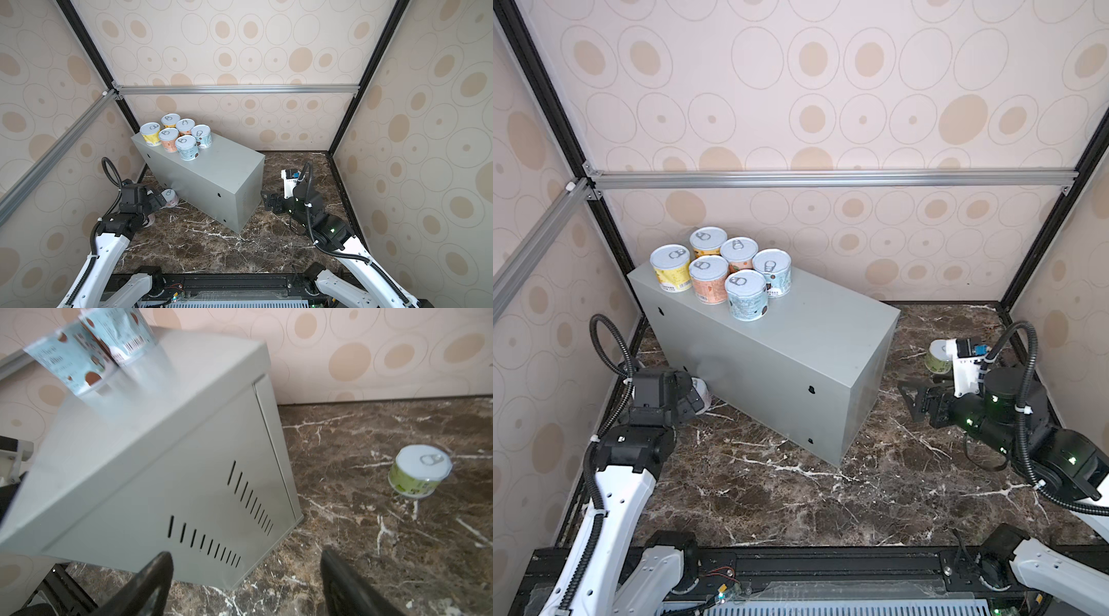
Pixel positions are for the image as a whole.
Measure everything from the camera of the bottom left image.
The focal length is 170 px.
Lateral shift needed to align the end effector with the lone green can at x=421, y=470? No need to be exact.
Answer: right by 318 mm
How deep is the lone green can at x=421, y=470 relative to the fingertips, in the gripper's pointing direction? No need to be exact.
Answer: ~204 mm
